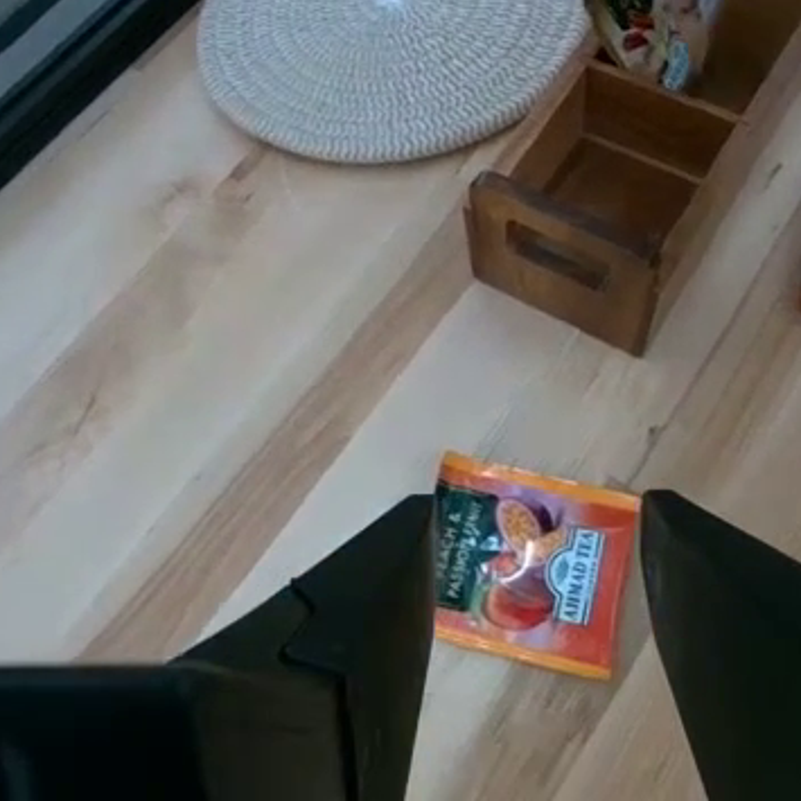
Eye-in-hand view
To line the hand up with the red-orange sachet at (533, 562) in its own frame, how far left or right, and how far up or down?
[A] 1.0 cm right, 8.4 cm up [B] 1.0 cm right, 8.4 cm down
[B]
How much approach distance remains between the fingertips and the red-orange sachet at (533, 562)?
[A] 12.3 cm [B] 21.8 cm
[A]
